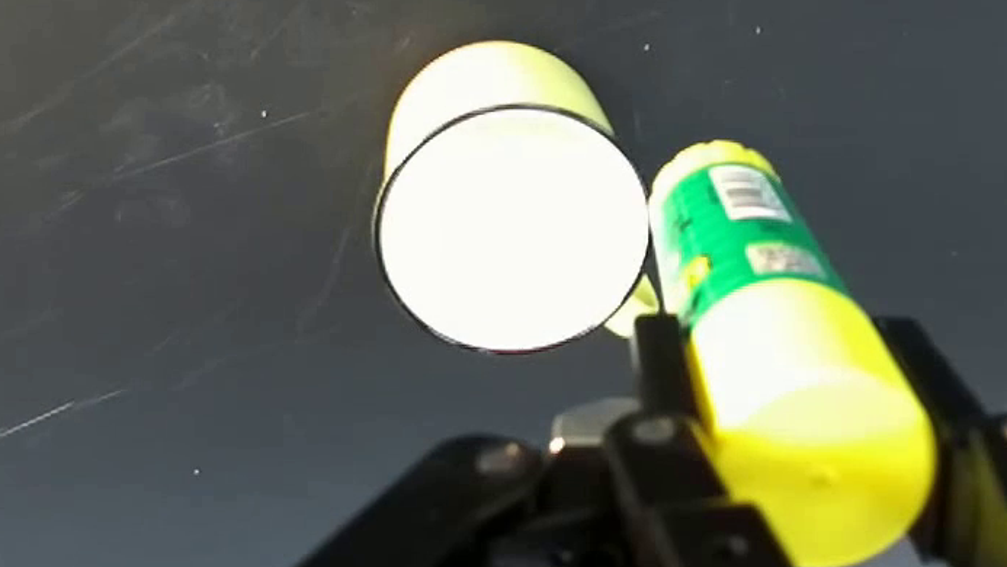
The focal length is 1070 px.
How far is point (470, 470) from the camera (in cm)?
11.7
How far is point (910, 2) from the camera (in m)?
0.435
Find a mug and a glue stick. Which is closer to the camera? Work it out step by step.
Mug: pixel (515, 226), depth ≈ 35.8 cm
Glue stick: pixel (754, 243), depth ≈ 17.0 cm
Depths: 17.0 < 35.8
Answer: glue stick
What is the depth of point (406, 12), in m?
0.406
